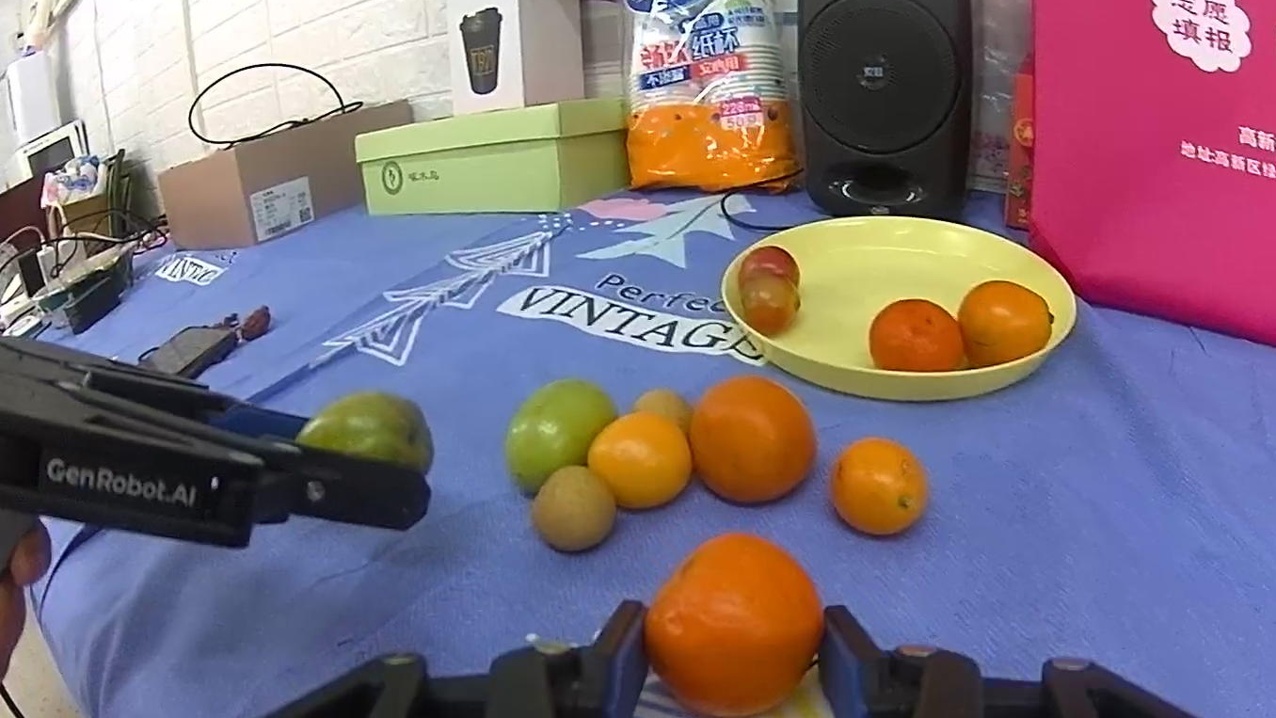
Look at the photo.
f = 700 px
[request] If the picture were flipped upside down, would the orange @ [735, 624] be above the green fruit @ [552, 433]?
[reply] yes
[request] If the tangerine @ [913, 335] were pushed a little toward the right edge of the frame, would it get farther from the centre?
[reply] yes
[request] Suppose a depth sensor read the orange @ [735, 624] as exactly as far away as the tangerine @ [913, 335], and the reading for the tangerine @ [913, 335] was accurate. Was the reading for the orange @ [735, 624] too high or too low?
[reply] too high
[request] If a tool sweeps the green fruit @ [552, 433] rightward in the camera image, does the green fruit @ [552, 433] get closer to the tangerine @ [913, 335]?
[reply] yes
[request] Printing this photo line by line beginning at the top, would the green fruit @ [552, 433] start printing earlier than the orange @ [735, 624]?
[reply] yes
